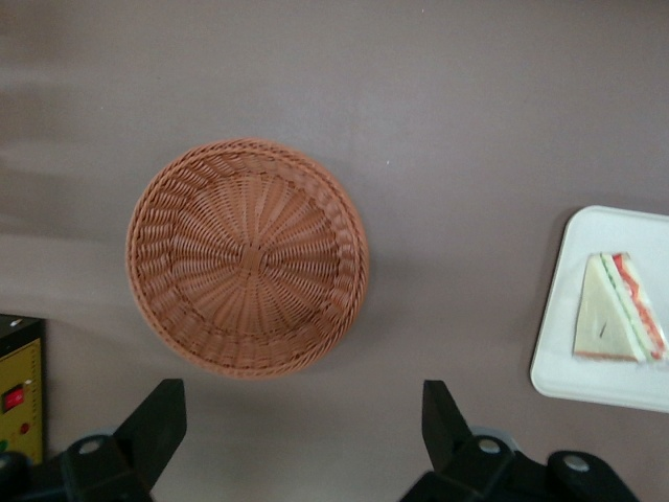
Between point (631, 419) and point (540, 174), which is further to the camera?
point (631, 419)

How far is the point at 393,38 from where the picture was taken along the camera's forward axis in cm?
48.9

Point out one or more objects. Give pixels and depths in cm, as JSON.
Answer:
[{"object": "tray", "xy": [585, 366], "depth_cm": 55.7}]

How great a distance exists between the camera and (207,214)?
52.1 centimetres

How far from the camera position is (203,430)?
1.931 ft

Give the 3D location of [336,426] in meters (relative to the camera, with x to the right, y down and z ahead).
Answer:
(-0.002, 0.245, 0.584)

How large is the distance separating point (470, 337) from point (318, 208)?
273 mm

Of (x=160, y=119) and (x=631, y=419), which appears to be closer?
(x=160, y=119)

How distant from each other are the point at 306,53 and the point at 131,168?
267 millimetres

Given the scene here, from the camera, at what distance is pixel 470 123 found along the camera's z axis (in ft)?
1.659

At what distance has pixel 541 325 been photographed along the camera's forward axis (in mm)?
550

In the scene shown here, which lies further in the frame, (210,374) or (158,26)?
(210,374)

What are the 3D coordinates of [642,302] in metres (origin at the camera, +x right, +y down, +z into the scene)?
(0.365, 0.055, 0.482)

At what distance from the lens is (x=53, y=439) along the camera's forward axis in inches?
23.40

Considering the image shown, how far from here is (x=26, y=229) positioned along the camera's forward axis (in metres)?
0.538

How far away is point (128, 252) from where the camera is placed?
48.6cm

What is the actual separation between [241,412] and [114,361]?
0.195 meters

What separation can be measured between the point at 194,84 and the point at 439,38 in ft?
1.002
